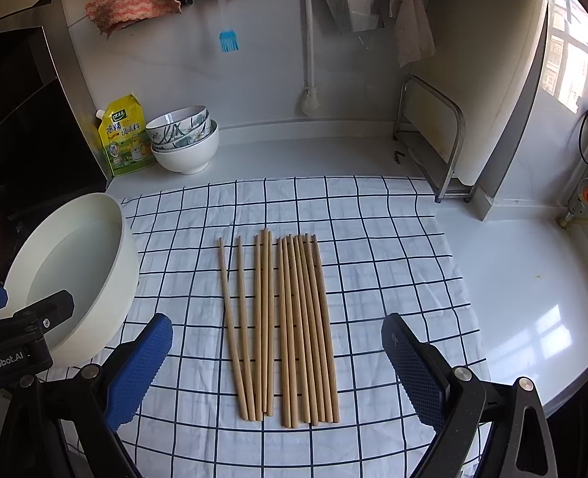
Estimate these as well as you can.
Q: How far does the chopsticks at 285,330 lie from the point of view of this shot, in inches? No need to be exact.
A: Somewhere near 11 inches.
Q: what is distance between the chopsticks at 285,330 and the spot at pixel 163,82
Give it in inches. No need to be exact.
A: Somewhere around 20 inches.
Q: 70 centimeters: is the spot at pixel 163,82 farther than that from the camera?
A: Nope
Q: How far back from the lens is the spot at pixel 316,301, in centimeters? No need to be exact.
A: Close to 30 centimeters.
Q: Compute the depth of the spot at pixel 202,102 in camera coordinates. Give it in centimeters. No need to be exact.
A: Estimated at 47 centimeters.
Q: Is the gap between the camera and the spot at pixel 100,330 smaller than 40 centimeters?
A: Yep
